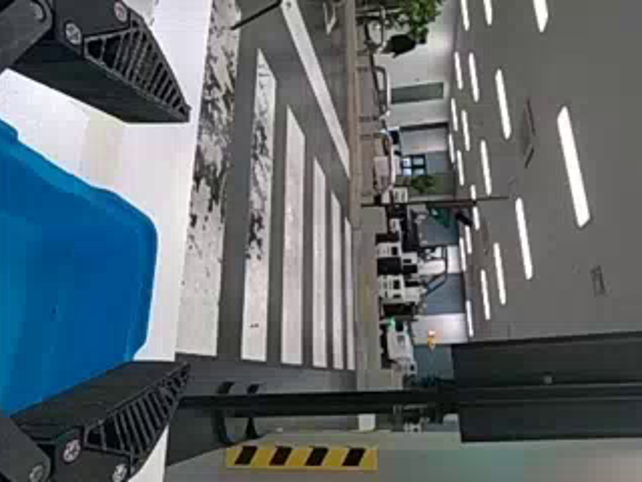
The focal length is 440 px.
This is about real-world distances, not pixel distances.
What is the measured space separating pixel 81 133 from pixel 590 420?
63.86 inches

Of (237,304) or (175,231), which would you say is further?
(237,304)

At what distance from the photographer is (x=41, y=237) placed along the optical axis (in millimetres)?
387

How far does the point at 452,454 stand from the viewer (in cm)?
217.5

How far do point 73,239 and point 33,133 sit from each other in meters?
0.100

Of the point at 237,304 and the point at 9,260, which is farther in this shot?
the point at 237,304

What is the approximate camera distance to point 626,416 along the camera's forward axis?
4.448 feet

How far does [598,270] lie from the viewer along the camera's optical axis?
3.894 m

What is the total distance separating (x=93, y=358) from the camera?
1.269 feet

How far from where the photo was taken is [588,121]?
398.9 centimetres

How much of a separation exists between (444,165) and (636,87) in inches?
257.73

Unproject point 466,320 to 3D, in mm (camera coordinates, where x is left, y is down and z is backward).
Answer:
(-3179, 1733, -9355)

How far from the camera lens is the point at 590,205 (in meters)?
4.037

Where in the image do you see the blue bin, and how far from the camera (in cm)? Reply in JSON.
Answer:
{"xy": [65, 272], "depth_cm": 40.4}

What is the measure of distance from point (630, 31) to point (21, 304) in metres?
4.251

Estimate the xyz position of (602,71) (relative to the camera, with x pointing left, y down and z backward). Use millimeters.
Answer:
(-2487, -1500, -3676)

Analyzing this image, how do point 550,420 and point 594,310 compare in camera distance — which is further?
point 594,310

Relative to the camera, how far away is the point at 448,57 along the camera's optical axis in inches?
364.63
